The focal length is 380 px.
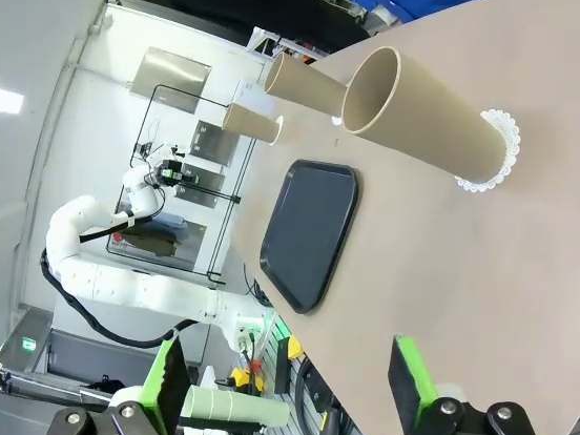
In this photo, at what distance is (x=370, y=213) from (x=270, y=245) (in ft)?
1.218

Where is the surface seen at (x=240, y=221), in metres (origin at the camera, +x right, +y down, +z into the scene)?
(-0.158, 0.011, 1.204)

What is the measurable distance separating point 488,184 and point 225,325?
3.001 ft

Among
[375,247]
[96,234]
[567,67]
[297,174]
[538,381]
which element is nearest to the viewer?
[538,381]

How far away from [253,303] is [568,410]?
989 mm

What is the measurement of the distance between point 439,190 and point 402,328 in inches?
6.54

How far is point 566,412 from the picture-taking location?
0.681ft

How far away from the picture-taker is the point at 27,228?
3.810 metres

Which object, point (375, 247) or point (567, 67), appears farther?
point (375, 247)

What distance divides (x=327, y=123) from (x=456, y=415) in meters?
0.744

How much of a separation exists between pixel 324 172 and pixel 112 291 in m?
0.683

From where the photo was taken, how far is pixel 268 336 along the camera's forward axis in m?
1.084

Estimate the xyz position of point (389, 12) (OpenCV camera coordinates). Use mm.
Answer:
(250, -517, 843)

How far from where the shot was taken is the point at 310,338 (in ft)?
1.954

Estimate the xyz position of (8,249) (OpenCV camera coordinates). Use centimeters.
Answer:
(-318.4, 31.7, 349.7)

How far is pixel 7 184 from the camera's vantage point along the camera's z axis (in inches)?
123.42

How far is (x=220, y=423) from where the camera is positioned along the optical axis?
76.2cm

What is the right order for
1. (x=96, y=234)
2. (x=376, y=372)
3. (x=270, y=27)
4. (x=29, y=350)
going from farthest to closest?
(x=29, y=350)
(x=270, y=27)
(x=96, y=234)
(x=376, y=372)

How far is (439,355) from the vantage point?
35.2cm

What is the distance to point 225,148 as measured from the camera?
4353mm

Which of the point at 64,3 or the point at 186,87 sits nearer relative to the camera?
the point at 64,3

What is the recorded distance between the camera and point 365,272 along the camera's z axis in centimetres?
51.8

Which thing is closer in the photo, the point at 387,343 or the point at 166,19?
the point at 387,343
